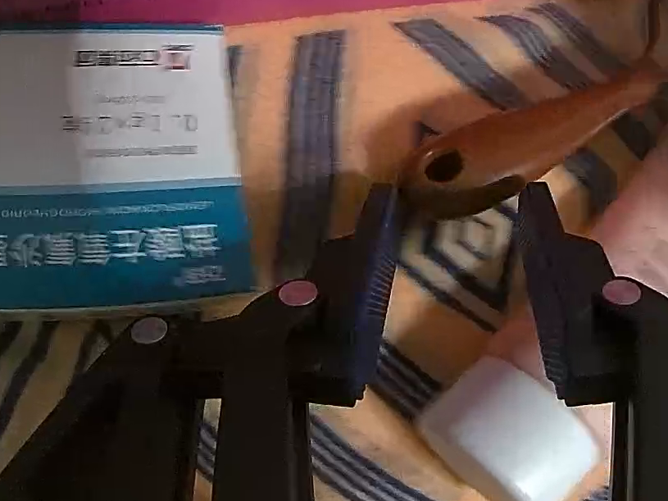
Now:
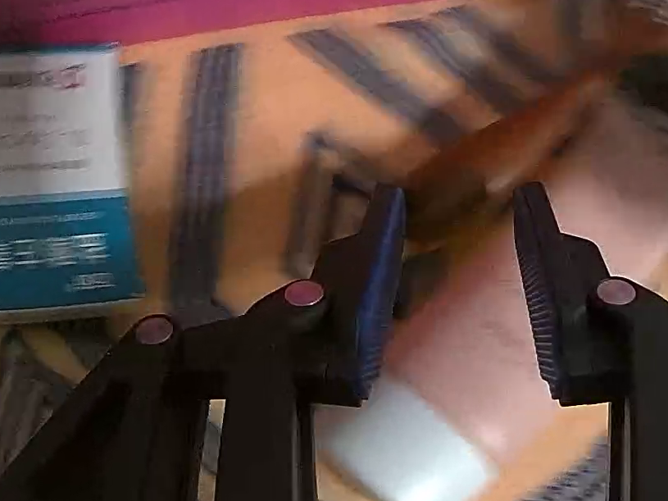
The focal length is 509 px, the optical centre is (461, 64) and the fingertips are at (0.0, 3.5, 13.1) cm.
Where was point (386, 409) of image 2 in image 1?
[507, 396]
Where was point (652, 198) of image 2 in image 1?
out of view
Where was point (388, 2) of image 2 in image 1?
out of view
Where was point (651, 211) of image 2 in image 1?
out of view
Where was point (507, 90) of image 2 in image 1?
[597, 88]
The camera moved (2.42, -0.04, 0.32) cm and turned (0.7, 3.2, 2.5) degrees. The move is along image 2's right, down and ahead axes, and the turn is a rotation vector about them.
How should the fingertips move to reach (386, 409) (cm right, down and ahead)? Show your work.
Same point in image 1: (507, 396)
Lens distortion: too large to triangulate
Estimated depth ≈ 9.0 cm
Right of the camera ≈ -1.6 cm
Down from the camera ≈ 7.4 cm
From the fingertips = (right, down, depth) - fingertips = (-1.6, 7.4, 9.0) - (0.0, 3.5, 13.1) = (-1.6, 3.9, -4.1) cm
Is that point where the fingertips would close? no
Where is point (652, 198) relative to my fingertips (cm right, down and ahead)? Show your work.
Same point in image 1: out of view, so can't triangulate
Estimated depth ≈ 17.7 cm
Right of the camera ≈ 7.1 cm
Down from the camera ≈ 5.0 cm
From the fingertips = (right, down, depth) - fingertips = (7.1, 5.0, 17.7) - (0.0, 3.5, 13.1) = (7.1, 1.5, 4.6) cm
Is that point where the fingertips would close? no
